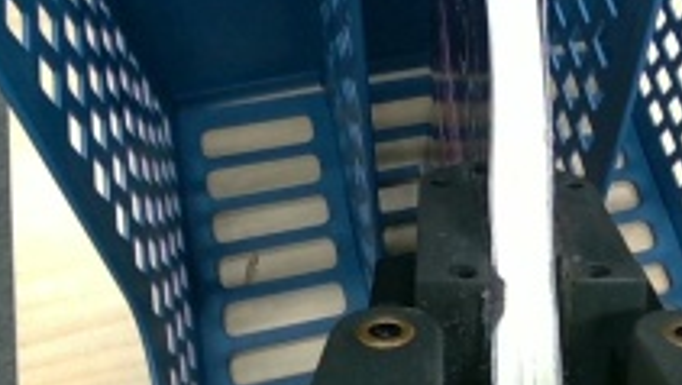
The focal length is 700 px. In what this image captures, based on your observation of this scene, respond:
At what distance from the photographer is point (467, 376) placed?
0.265 ft

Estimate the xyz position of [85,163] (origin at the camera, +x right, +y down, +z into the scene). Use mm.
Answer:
(-74, -9, 220)

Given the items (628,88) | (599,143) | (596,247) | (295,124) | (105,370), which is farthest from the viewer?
(295,124)

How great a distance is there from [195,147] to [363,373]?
33.0 cm

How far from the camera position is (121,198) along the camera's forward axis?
249 mm

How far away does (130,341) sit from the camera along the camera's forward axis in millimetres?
352

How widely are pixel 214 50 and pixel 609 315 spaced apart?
30.4 centimetres

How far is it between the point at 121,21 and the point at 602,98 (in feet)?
0.636

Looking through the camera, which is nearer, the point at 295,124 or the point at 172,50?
the point at 172,50

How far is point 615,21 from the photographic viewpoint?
21.0cm

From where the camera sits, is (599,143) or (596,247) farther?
(599,143)

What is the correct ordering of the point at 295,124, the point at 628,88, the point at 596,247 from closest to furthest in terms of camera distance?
the point at 596,247 < the point at 628,88 < the point at 295,124

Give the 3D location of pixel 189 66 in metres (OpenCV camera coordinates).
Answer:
(-0.074, -0.063, 0.364)

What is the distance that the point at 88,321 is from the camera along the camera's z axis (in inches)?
14.07

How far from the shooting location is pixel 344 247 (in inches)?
14.25

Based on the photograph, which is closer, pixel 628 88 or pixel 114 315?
pixel 628 88

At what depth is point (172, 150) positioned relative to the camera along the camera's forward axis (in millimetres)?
365

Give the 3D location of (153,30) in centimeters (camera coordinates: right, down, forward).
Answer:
(-8.3, -7.3, 33.3)

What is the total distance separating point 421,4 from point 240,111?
0.377ft

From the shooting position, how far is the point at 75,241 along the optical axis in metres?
0.374

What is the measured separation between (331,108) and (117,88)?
13.6cm

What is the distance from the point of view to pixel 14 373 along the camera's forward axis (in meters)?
0.974

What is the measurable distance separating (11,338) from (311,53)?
31.22 inches
